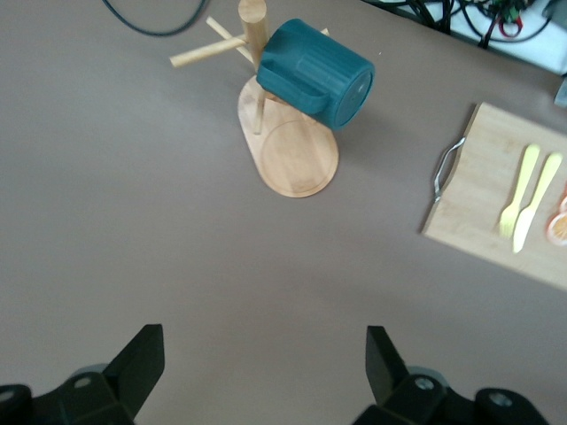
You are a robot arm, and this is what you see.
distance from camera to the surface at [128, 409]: 0.12 m
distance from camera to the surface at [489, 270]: 0.61 m
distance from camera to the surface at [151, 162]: 0.59 m
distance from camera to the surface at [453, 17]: 0.57 m
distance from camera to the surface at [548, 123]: 0.58 m
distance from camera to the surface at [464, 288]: 0.61 m
